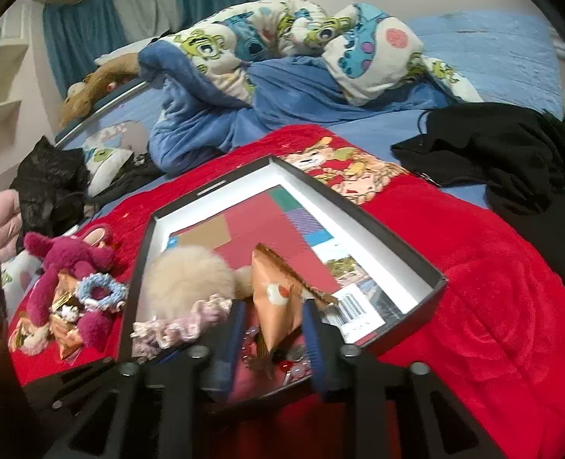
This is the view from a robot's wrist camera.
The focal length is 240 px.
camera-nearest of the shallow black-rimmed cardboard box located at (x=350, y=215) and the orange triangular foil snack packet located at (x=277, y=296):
the orange triangular foil snack packet
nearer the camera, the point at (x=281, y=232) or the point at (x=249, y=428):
the point at (x=249, y=428)
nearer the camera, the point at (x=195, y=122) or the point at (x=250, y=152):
the point at (x=250, y=152)
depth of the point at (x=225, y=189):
34.6cm
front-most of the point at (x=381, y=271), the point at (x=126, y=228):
the point at (x=381, y=271)
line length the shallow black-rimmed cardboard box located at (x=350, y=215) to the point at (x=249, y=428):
17.1cm
